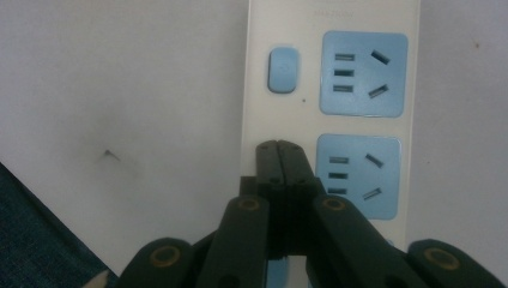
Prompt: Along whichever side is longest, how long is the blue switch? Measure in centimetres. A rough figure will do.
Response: 2 cm

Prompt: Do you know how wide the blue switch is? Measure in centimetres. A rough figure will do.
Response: 1 cm

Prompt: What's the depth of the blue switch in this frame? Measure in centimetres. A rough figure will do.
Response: 11 cm

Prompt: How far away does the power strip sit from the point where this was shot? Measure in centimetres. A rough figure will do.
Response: 11 cm

